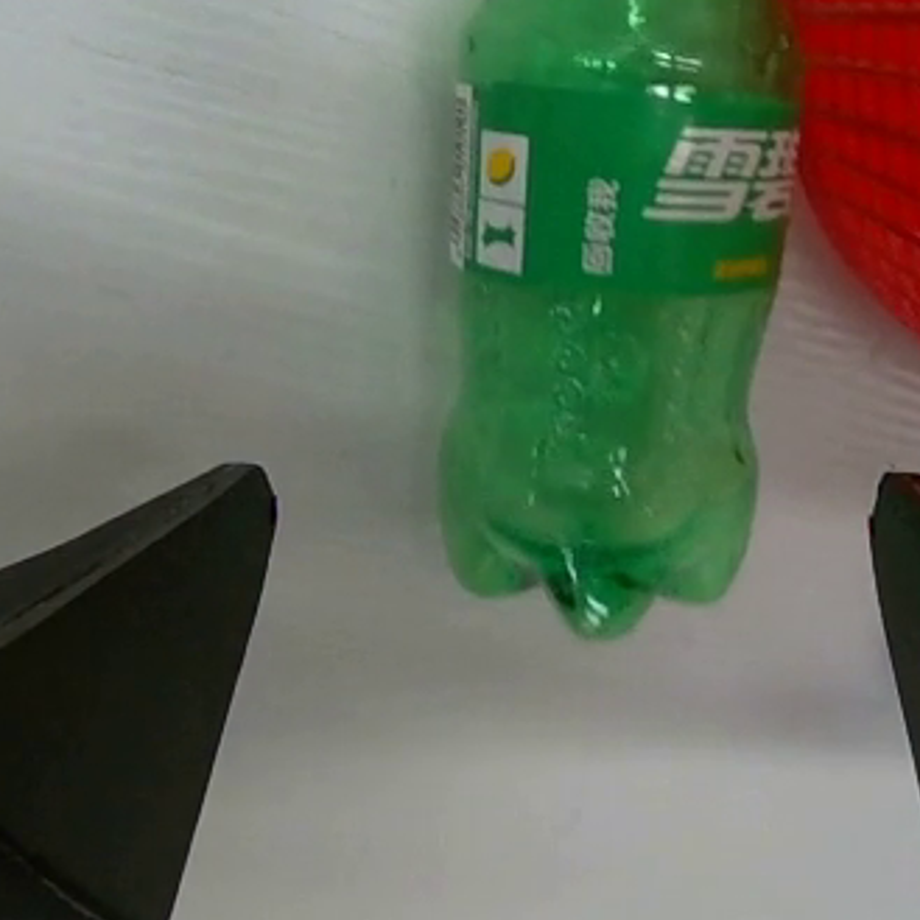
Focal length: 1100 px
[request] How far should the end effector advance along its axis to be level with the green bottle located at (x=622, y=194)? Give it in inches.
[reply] 1.9
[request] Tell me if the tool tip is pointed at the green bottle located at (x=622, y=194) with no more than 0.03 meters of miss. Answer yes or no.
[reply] yes
